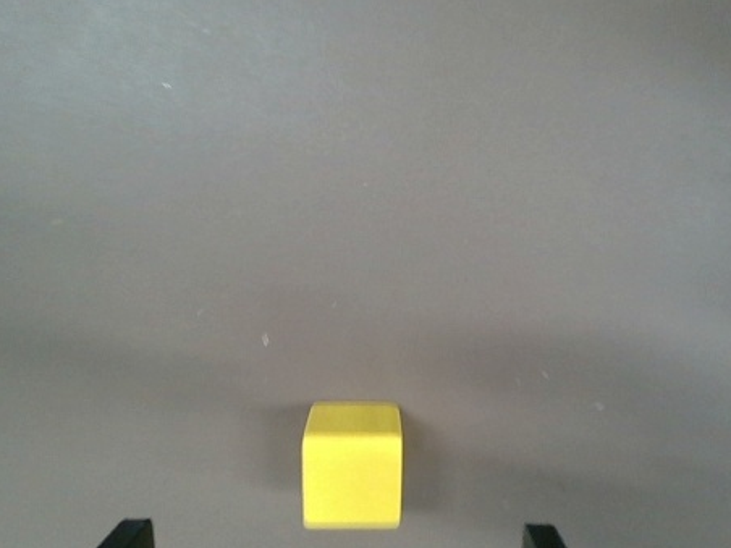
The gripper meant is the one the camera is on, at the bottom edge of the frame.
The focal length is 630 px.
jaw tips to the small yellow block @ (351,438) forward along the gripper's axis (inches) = 5.6
